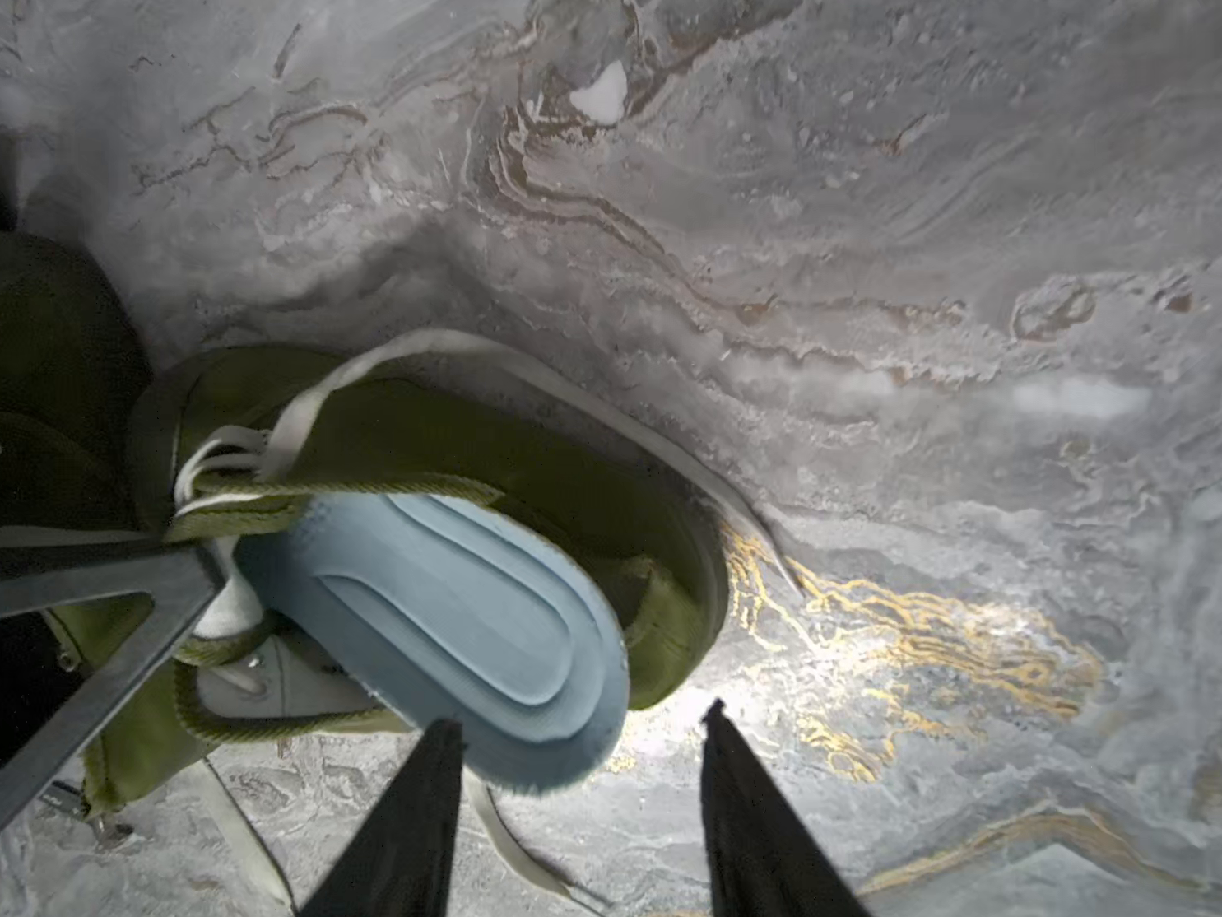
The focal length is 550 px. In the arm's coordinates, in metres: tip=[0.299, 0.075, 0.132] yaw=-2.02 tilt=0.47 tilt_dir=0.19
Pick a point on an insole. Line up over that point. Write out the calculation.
Insole: pixel (446, 603)
Spot straight below the gripper: (639, 640)
Offset right in the image ≈ -0.064 m
Offset up in the image ≈ -0.004 m
Image right, in the arm's axes = (cos(yaw), sin(yaw)) = (cos(-2.02), sin(-2.02)) = (-0.434, -0.901)
Image up, in the arm's axes = (-sin(yaw), cos(yaw)) = (0.901, -0.434)
Move = offset right × image right + offset up × image up = -0.064 × (-0.434, -0.901) + (-0.004) × (0.901, -0.434) = (0.024, 0.059) m
Goal = tip + move = (0.299, 0.075) + (0.024, 0.059) = (0.323, 0.134) m
Length of the move = √(0.024² + 0.059²) = 0.064 m
Lined up to begin with (within 0.02 m)? 0.064 ≥ 0.02, so no
